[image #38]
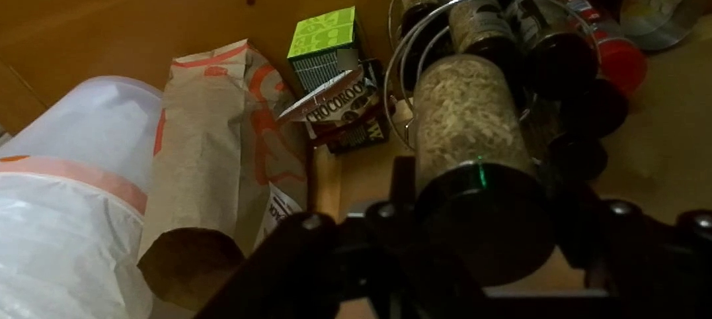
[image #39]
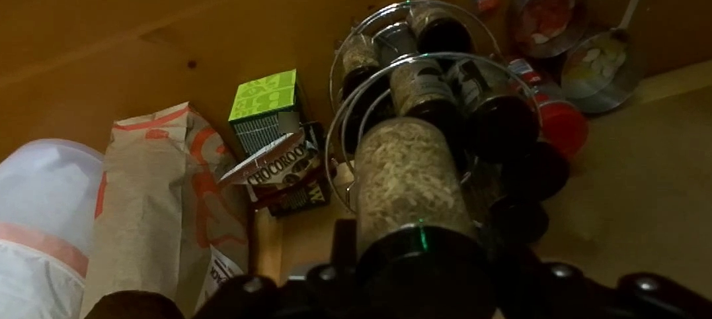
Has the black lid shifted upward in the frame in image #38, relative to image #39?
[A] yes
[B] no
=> [A] yes
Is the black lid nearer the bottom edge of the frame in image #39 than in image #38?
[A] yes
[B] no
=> [A] yes
